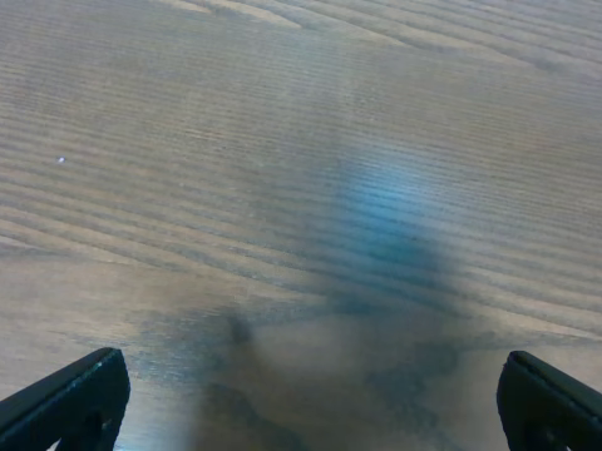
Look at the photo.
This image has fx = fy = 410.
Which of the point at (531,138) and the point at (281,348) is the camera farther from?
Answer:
Looks like the point at (531,138).
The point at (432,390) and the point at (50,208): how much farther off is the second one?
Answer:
Roughly 27 mm farther from the camera.
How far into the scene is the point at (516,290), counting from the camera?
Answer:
192 mm from the camera.
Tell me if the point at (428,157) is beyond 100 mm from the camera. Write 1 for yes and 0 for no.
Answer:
1
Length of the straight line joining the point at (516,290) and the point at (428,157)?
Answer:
83 mm
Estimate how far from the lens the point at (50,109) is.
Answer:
Roughly 224 mm.
